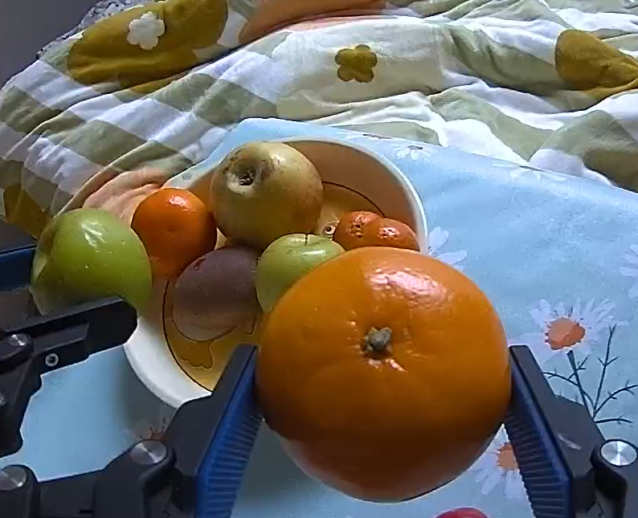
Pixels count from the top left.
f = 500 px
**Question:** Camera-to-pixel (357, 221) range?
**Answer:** approx. 27.9 cm

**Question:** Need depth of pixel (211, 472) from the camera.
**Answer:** approx. 7.9 cm

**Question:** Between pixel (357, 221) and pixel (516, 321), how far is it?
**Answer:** approx. 10.5 cm

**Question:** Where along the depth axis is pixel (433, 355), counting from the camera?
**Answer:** approx. 8.9 cm

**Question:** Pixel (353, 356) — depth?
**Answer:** approx. 9.1 cm

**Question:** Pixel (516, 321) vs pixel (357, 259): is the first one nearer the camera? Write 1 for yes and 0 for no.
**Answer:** 0

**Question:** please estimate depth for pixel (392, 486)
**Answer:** approx. 9.1 cm

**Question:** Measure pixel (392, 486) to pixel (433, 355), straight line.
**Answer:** approx. 2.9 cm

